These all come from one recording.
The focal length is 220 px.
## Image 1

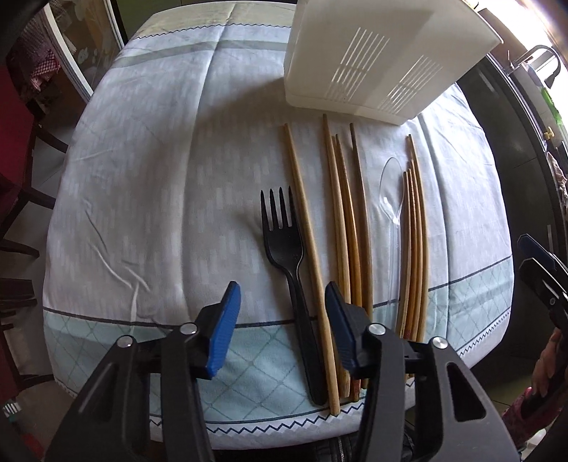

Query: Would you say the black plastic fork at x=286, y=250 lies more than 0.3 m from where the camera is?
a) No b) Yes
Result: a
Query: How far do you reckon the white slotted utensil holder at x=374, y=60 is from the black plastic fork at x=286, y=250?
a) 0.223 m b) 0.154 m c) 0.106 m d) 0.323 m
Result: b
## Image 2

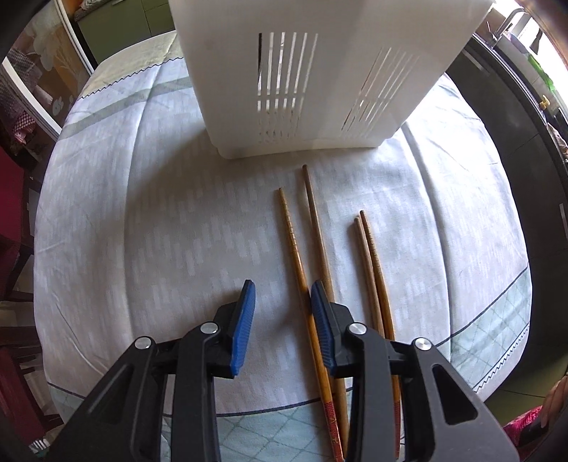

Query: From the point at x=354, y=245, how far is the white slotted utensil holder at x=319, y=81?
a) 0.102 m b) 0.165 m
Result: a
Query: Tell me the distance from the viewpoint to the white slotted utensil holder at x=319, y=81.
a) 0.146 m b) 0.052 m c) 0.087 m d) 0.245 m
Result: c
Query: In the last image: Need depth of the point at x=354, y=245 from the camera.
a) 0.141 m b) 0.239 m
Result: a
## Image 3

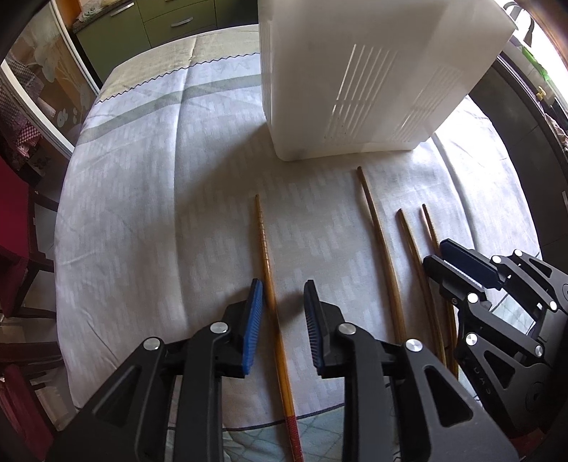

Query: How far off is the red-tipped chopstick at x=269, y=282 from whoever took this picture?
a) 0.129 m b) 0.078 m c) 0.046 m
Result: a
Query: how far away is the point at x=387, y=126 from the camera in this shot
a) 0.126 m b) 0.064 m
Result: a
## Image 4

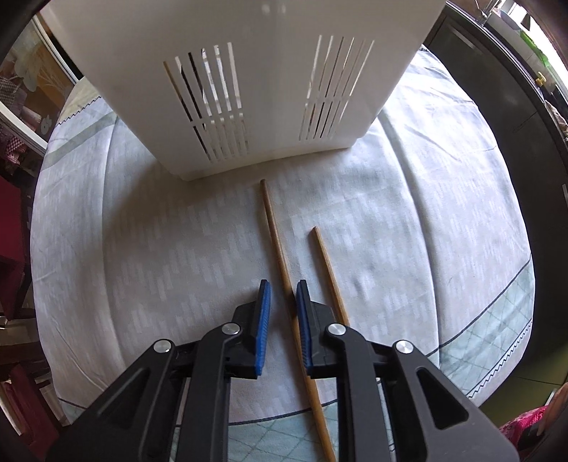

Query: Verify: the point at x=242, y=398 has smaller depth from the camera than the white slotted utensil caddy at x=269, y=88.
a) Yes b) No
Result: b
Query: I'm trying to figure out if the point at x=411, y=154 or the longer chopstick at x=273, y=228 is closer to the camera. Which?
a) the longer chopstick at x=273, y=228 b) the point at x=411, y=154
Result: a
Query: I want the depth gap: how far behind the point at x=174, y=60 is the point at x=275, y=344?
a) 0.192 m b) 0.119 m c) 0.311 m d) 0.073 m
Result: d
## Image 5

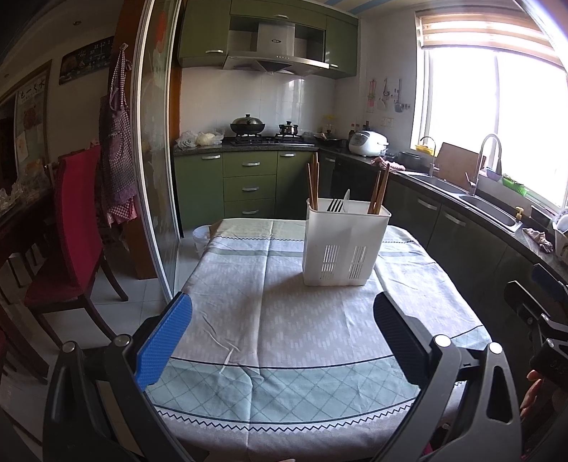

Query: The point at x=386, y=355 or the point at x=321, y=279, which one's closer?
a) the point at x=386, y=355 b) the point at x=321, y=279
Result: a
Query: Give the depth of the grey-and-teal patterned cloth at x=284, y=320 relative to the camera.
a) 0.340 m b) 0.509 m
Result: a
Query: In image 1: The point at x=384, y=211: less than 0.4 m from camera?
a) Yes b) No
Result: a
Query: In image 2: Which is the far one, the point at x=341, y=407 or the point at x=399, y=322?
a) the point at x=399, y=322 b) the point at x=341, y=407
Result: a
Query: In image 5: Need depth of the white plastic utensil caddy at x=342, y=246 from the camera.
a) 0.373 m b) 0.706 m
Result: a
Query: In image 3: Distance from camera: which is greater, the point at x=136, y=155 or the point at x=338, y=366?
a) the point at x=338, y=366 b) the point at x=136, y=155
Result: b
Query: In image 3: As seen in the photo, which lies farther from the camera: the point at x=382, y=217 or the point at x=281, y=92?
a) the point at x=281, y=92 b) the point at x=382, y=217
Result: b
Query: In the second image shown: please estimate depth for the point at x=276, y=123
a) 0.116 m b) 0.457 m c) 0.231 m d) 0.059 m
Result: a
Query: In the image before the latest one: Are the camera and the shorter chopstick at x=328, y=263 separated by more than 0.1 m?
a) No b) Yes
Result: b
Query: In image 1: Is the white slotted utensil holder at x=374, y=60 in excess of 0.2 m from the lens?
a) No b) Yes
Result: a
